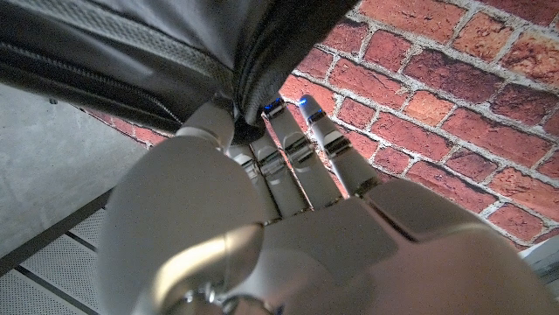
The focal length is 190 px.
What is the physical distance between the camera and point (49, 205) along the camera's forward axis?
100.5cm

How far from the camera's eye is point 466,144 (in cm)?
45.5

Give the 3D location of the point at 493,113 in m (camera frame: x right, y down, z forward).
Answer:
(0.469, -0.097, 0.418)

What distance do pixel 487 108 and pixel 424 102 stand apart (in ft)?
0.392

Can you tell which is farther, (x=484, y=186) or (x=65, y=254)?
(x=65, y=254)

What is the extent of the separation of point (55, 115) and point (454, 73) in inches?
56.43

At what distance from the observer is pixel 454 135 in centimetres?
45.8

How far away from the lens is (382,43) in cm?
42.5

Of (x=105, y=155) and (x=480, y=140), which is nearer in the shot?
(x=480, y=140)

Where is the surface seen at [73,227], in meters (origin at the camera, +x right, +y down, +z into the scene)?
(-1.152, 0.344, 1.113)

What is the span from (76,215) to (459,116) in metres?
1.787

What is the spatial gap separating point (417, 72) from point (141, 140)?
0.887 meters

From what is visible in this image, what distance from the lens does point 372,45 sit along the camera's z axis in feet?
1.415

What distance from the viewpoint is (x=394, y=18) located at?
403mm

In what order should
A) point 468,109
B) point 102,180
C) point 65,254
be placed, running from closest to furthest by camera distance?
point 468,109, point 65,254, point 102,180

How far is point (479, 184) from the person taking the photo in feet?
1.528

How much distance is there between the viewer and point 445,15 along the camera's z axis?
1.247 ft
